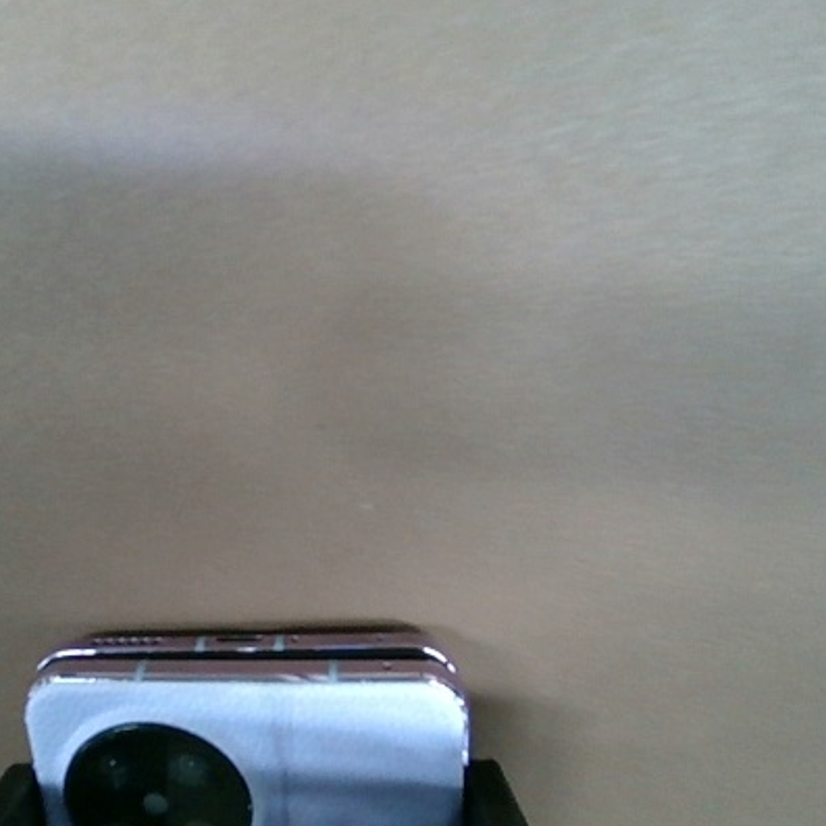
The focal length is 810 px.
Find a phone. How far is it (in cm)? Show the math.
Position in the image: (246, 791)
Endpoints: (44, 806), (460, 806)
Apparent span = 460 − 44 = 416 px
Actual span ≈ 7.0 cm
Distance from the camera = focal length × actual span / apparent span = 810 × 7.0 / 416 = 13.6 cm
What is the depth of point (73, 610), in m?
0.145
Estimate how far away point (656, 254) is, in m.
0.119
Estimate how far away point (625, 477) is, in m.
0.130
